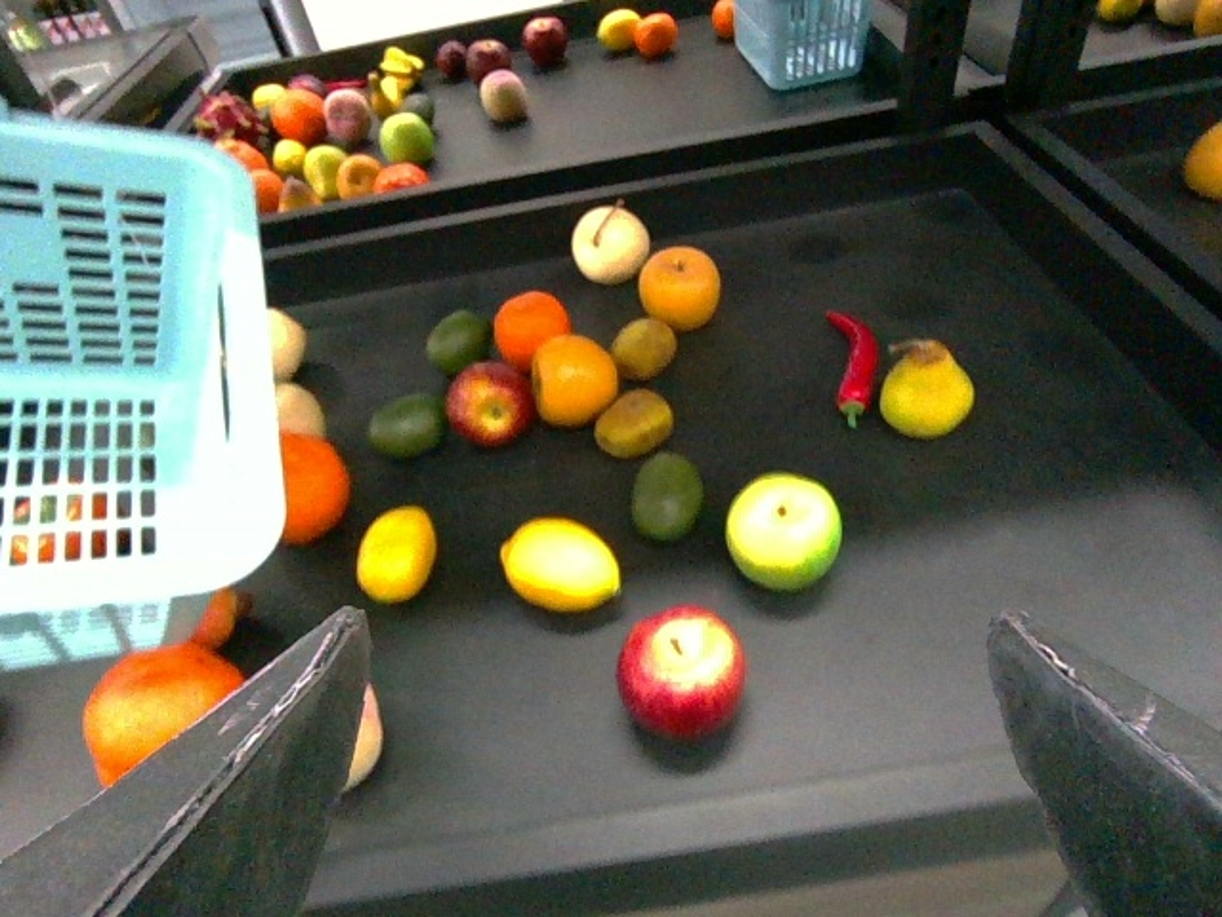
- the pale blue basket near 115,383 camera distance: 563 mm
- nearest to cam (the lemon near 558,566|the red apple near 682,669): the red apple
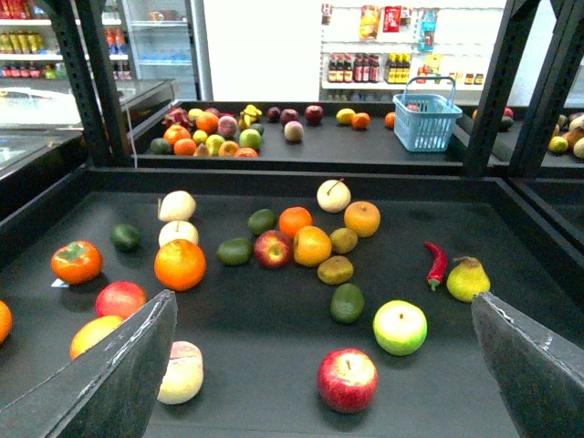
- the red chili near 437,263 camera distance: 764 mm
- nearest to cam (the green apple near 401,327|the red apple near 347,378): the red apple
